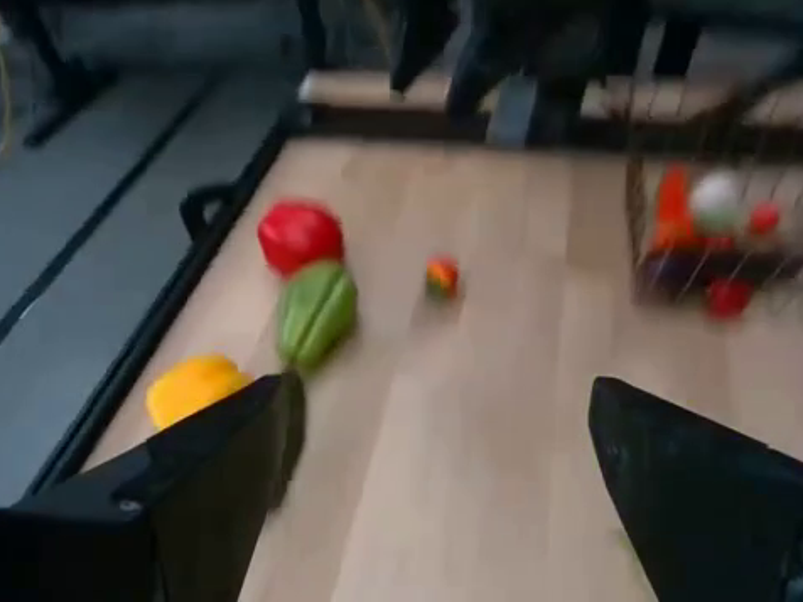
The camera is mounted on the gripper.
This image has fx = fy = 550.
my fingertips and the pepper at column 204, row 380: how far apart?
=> It's 35.8cm.
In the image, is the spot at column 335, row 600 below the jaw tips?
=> Yes.
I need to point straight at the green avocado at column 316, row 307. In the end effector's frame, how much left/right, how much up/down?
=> Shift 8.2cm to the left and 11.5cm down.
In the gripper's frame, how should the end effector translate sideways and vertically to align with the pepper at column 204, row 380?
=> The gripper should go 16.0cm to the left and 14.7cm down.
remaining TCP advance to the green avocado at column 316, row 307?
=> Approx. 36.4cm.
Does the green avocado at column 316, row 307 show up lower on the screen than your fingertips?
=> No.
